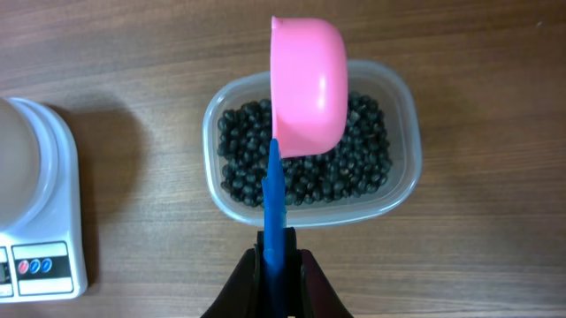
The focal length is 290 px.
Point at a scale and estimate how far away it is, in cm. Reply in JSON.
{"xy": [42, 259], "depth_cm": 29.8}
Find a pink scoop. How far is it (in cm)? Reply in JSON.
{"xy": [309, 67], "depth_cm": 12.6}
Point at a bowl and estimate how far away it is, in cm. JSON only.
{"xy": [374, 79], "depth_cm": 21.6}
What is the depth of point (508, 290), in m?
0.252
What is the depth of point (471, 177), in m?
0.263
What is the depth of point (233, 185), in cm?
22.7
